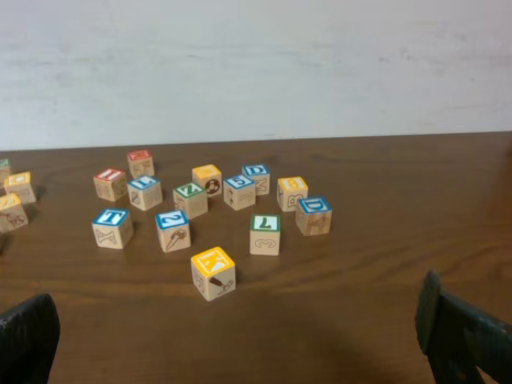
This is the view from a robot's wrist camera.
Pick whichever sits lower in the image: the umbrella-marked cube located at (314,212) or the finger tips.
The finger tips.
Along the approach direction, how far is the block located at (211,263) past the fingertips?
18.4cm.
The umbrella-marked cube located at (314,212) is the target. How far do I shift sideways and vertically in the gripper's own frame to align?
8.4cm to the right and 10.1cm down.
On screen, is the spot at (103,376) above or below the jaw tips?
Below.
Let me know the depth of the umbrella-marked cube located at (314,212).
37.8cm.
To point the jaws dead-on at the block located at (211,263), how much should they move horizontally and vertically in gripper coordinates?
2.1cm to the left and 11.0cm down.
